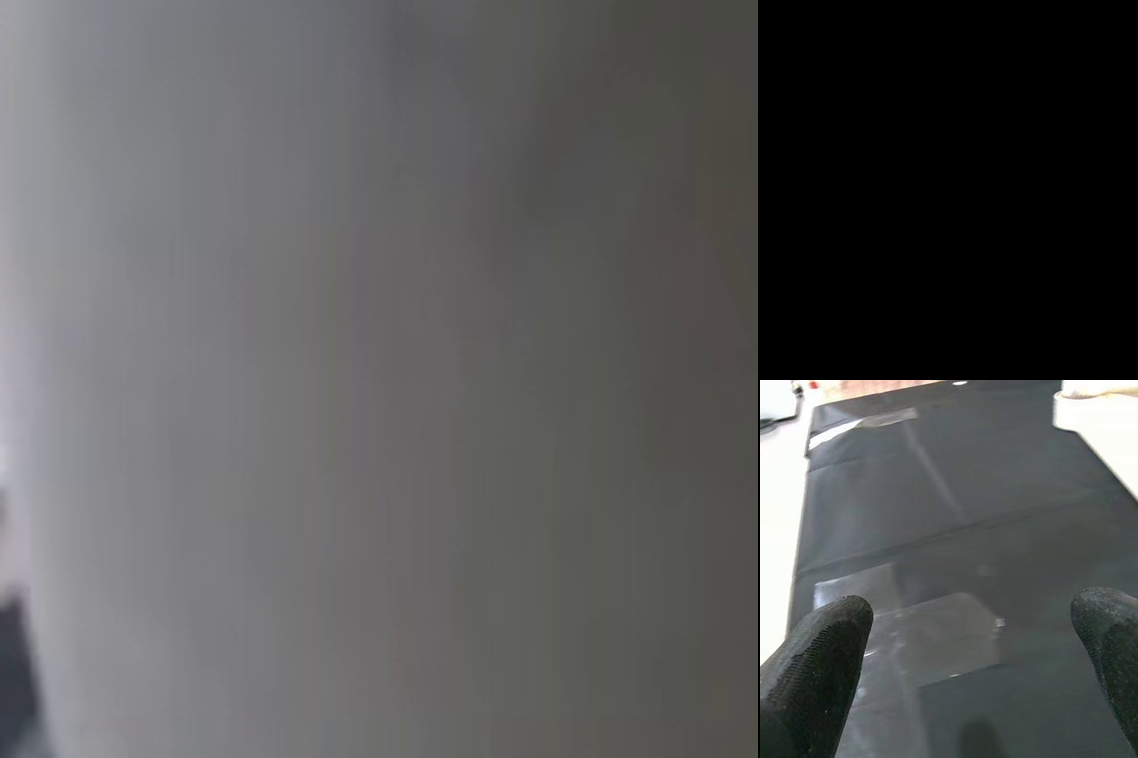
I need the actual distance from the spot at pixel (246, 518) to the spot at pixel (197, 744), not the on-screen one.
10 mm
What is the distance between the spot at pixel (143, 9) and the spot at pixel (231, 266), measured point to point?
10 mm
For this image, determine the depth of the spot at pixel (231, 266).
[A] 101 mm
[B] 60 mm
[B]
The spot at pixel (564, 261) is how far from the spot at pixel (580, 430)?
6 mm
How far from the camera would you say the spot at pixel (159, 135) is?
[A] 60 mm
[B] 30 mm
[A]
